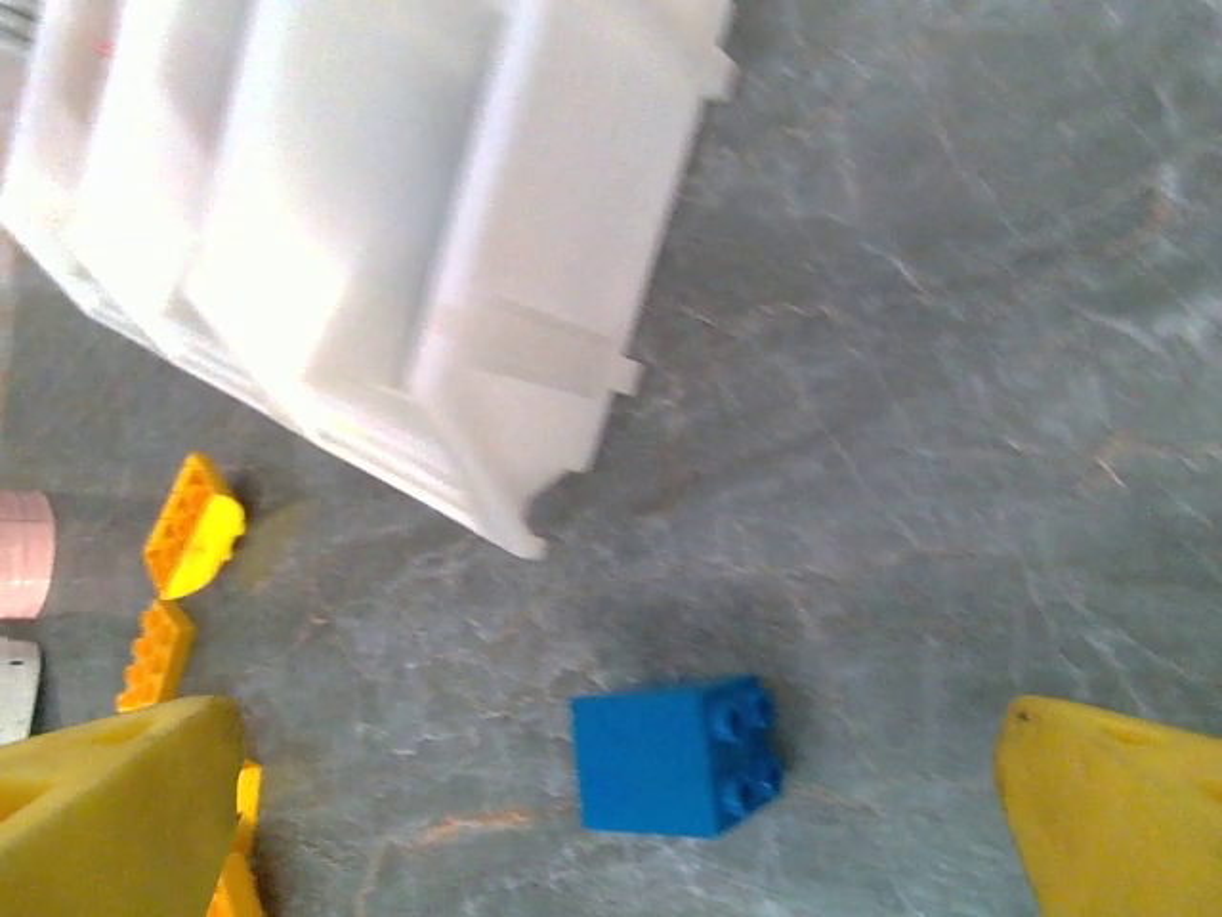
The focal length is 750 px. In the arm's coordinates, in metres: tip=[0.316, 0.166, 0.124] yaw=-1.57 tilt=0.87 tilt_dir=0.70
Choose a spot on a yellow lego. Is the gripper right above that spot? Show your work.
Yellow lego: pixel (197, 530)
Going straight down, the gripper lands at: (889, 661)
Gap right in the picture ≈ -0.294 m
Gap up in the picture ≈ 0.041 m
Picture right, in the arm's axes = (cos(yaw), sin(yaw)) = (cos(-1.57), sin(-1.57)) = (0.001, -1.000)
Picture up, in the arm's axes = (-sin(yaw), cos(yaw)) = (1.000, 0.001)
Move = gap right · picture right + gap up · picture up = -0.294 · (0.001, -1.000) + 0.041 · (1.000, 0.001) = (0.041, 0.294) m
Target = tip + move = (0.316, 0.166) + (0.041, 0.294) = (0.357, 0.460) m
Distance to move = √(0.041² + 0.294²) = 0.297 m
Lined up (within 0.02 m)? 0.297 ≥ 0.02, so no
